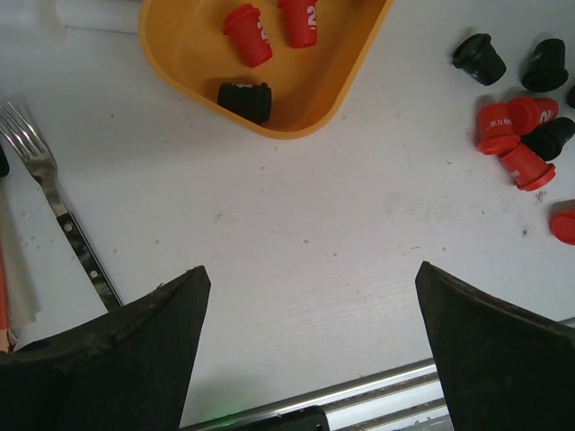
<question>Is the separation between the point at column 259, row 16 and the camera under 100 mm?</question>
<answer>No</answer>
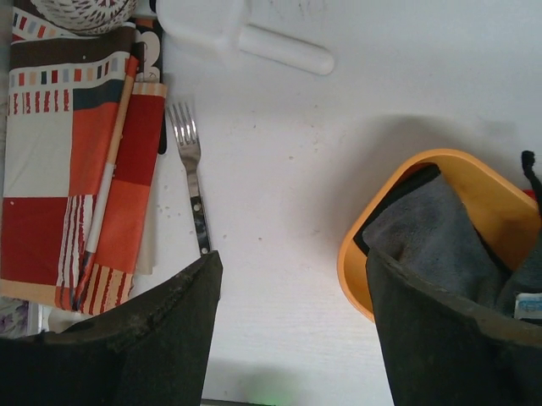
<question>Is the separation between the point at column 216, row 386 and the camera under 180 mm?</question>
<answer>No</answer>
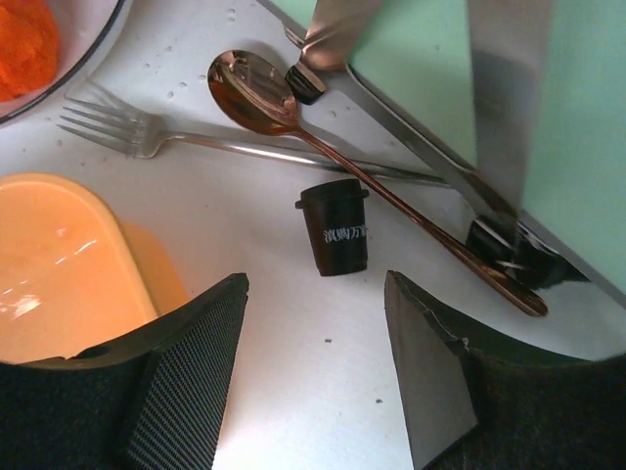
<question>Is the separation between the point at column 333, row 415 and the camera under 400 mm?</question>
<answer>Yes</answer>
